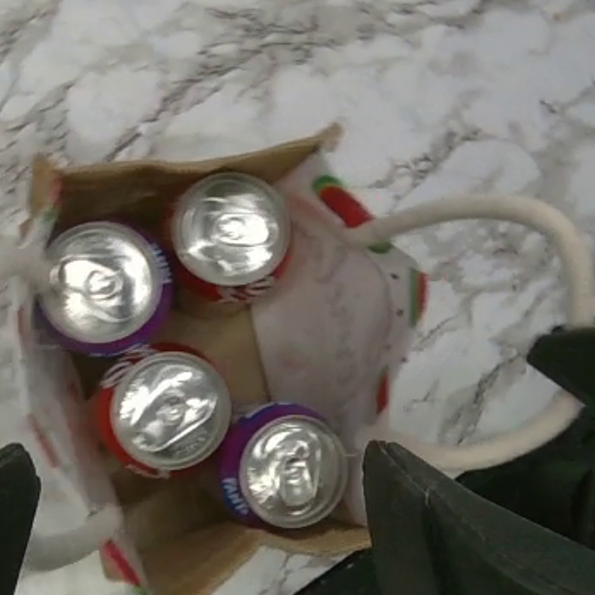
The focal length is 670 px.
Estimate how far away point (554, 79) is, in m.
0.511
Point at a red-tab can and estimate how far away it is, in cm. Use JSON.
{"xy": [162, 400], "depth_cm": 30.8}
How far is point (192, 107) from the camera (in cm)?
43.8
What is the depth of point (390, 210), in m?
0.470
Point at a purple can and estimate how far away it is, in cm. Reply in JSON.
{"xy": [283, 468], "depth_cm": 32.1}
